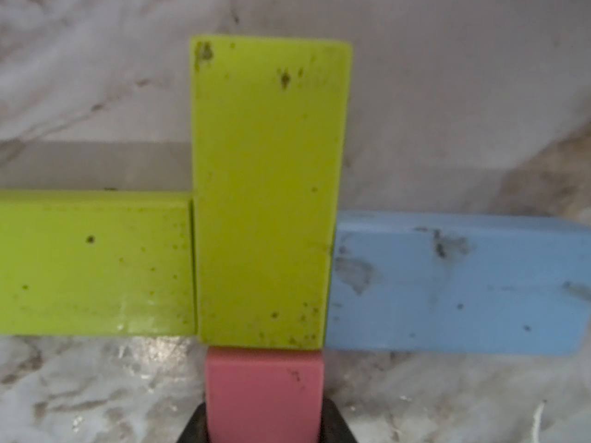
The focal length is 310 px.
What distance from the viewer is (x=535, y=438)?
10.3 cm

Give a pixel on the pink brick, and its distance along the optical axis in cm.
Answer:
[265,413], 7.3 cm

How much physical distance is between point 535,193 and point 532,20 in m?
0.04

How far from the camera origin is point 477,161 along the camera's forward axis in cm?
8.0

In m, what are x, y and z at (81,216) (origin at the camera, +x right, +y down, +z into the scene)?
(-0.044, -0.001, 0.060)

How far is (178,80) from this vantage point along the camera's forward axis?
0.07 m

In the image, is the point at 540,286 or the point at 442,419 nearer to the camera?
the point at 540,286

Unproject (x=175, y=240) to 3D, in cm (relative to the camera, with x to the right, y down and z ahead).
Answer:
(-2.5, 0.4, 6.3)

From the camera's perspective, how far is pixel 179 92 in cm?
7.0

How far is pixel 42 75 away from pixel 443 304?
0.10 metres

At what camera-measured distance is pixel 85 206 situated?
60mm

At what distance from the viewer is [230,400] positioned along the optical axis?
2.81 inches

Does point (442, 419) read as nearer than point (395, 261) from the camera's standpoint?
No

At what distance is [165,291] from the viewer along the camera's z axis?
65 mm

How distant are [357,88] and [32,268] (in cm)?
8.0

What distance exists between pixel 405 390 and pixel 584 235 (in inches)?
2.26

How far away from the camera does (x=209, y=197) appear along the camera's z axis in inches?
2.41
